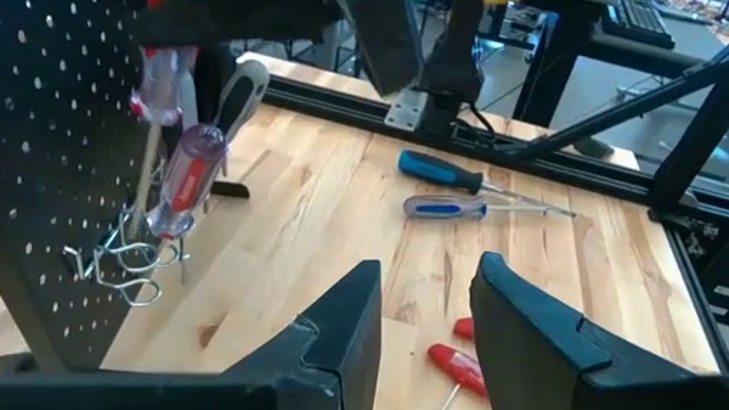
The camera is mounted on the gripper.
Which is farther out, the surface at (141, 217) or the surface at (340, 323)?

The surface at (141, 217), it's more distant.

camera to the surface at (99, 250) longer than camera to the surface at (715, 174)?

no

Could you estimate how far the surface at (476, 367) is from the camera (centimetres)? A rough figure will do.

Maybe 41 cm.

Tell me whether the surface at (414, 53) is closer to the camera than the surface at (212, 118).

yes

Q: distance between the surface at (414, 53) and the surface at (476, 367) (centimetres)? A rough figure will do.

33 cm

